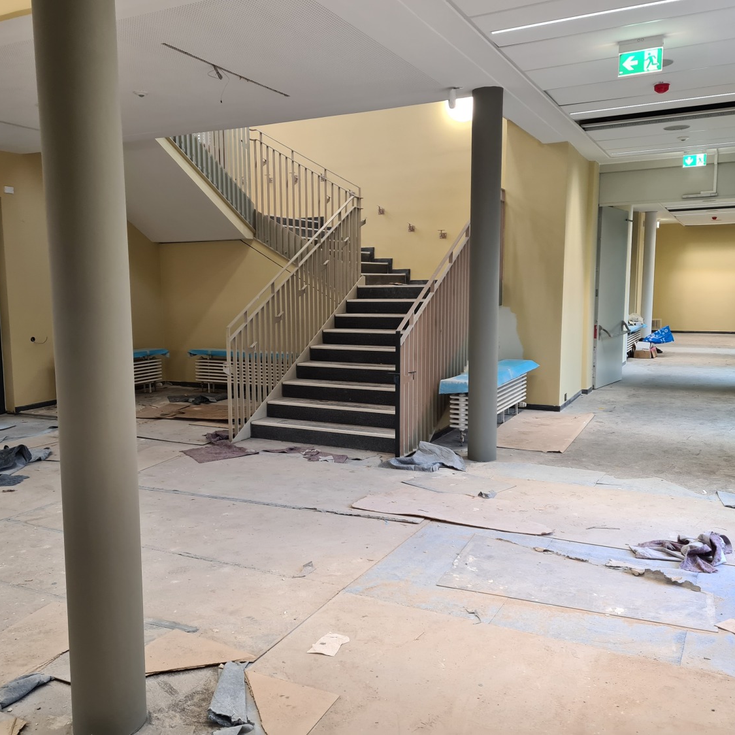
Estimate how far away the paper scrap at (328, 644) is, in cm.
319.2
